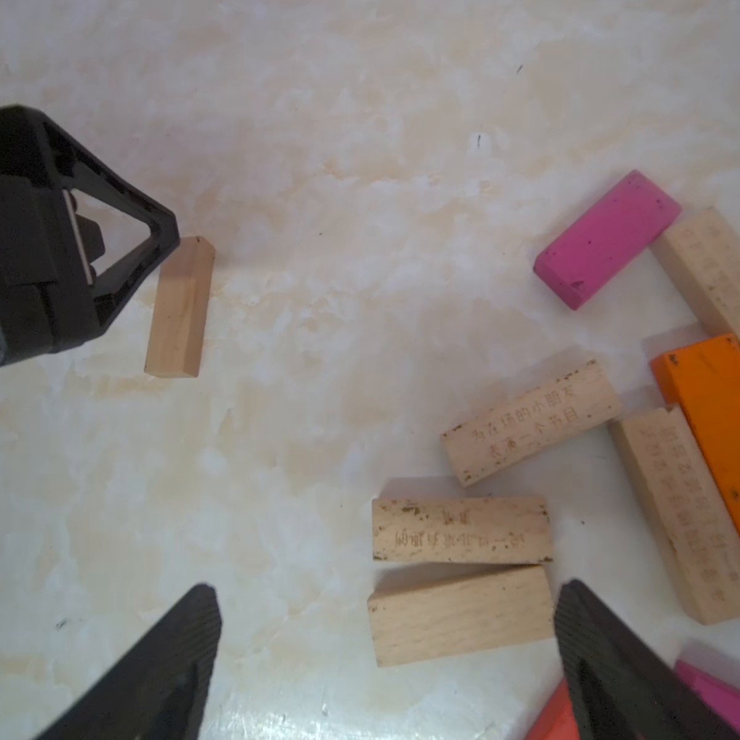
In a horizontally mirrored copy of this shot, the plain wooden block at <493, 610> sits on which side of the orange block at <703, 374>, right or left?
Right
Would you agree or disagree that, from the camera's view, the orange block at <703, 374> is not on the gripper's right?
Disagree
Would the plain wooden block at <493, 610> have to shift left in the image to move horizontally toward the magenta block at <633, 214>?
No
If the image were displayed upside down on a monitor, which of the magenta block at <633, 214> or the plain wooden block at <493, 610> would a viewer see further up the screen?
The plain wooden block
